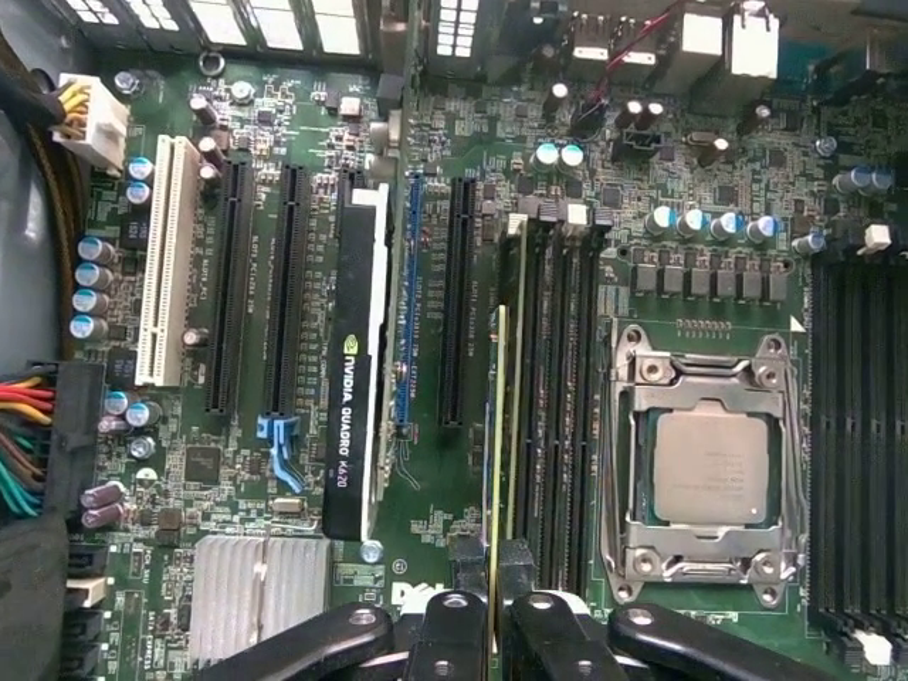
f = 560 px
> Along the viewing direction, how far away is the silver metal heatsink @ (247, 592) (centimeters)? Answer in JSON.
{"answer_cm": 18.6}
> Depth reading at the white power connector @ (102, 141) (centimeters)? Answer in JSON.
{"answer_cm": 18.7}
